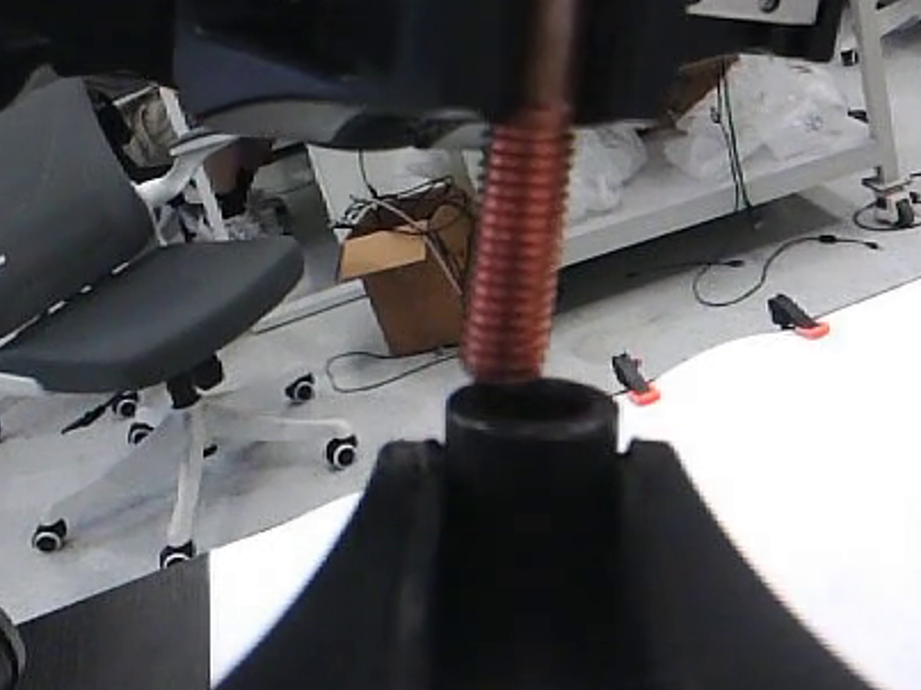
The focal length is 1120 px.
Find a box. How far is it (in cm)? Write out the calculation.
Location: (410, 243)
Endpoints: (393, 355), (412, 196)
Apparent size = √((412 - 393)² + (355 - 196)²) = 160 px
Actual size ≈ 36.5 cm
Distance = focal length · actual size / apparent size = 1120 · 36.5 / 160 = 255.5 cm
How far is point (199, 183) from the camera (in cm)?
268.7
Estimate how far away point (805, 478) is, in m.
0.622
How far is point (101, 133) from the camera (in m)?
2.310
